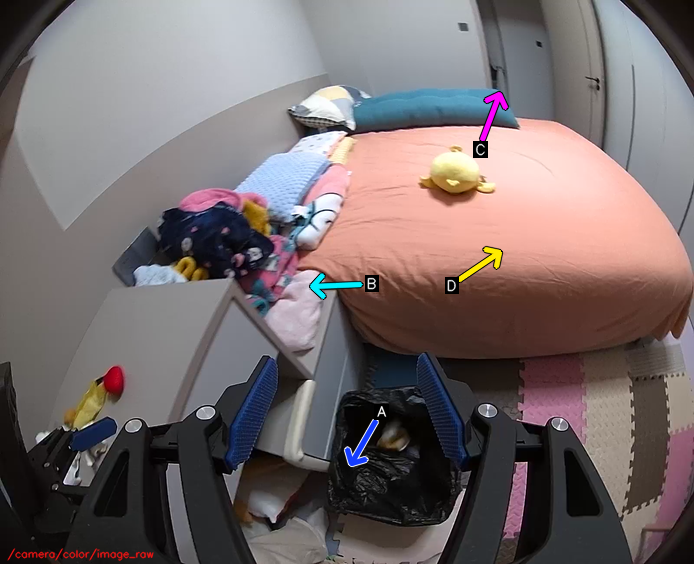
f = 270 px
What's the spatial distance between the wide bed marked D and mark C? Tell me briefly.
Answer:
Approximately 161.6 centimetres.
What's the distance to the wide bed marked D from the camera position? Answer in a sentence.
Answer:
Its depth is about 63.0 centimetres.
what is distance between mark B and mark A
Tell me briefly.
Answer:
Looks like 53.1 centimetres.
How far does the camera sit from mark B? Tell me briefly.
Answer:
70.4 centimetres.
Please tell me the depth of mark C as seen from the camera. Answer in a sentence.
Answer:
I'd say 128.4 centimetres.
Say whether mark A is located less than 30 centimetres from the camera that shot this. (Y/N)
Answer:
N
